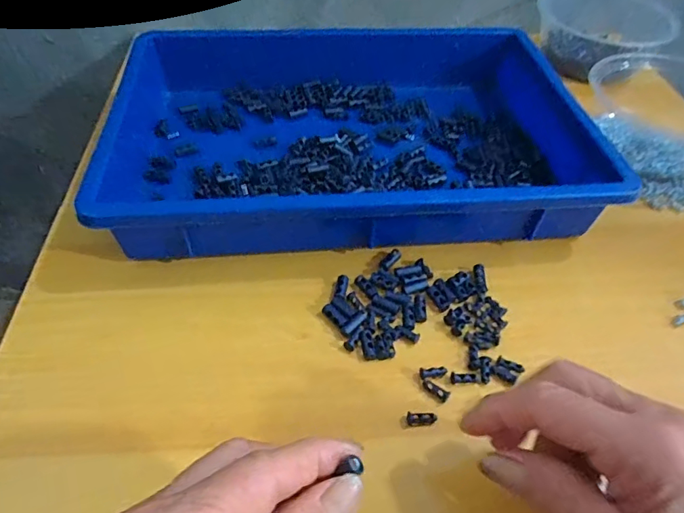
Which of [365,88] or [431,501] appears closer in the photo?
[431,501]

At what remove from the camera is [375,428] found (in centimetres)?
27.5

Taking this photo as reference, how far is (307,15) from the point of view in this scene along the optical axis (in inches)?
22.69

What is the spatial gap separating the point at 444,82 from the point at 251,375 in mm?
357

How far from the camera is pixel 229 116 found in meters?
0.449

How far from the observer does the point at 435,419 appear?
10.89 inches

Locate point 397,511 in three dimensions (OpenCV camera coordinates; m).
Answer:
(0.028, 0.130, 0.248)

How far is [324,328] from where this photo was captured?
0.315m

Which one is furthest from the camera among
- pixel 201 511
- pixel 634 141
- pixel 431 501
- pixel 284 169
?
pixel 634 141

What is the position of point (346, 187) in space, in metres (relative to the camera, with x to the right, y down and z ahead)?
(0.003, -0.054, 0.378)

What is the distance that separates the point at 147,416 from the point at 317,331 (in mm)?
109

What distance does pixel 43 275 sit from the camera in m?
0.332

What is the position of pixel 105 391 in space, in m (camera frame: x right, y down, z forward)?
(-0.136, 0.078, 0.280)

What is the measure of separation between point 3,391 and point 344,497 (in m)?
0.213

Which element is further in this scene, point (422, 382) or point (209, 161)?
point (209, 161)

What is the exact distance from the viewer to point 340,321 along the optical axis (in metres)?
0.312

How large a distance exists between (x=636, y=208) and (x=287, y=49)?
0.349 m

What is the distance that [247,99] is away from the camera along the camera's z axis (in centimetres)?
46.6

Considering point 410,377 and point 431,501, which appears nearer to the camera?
point 431,501

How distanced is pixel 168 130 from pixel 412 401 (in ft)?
1.033

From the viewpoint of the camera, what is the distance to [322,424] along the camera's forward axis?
0.898ft

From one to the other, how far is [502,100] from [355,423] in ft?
1.131

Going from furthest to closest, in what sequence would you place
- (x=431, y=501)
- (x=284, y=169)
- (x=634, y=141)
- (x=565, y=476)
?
1. (x=634, y=141)
2. (x=284, y=169)
3. (x=431, y=501)
4. (x=565, y=476)
